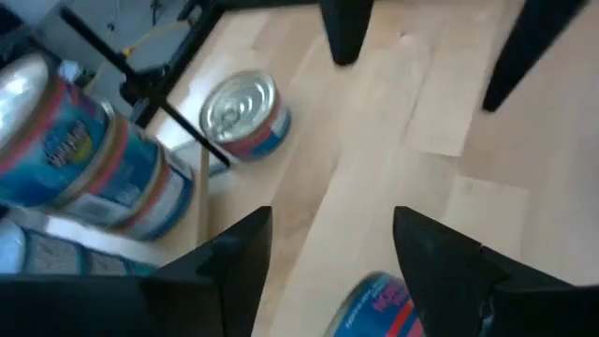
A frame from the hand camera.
What's the fingertip-to-target distance if the target is the blue-and-red-labelled tin at [244, 112] (cm)? Round it. Right now, the blue-and-red-labelled tin at [244, 112] is 20 centimeters from the gripper tips.
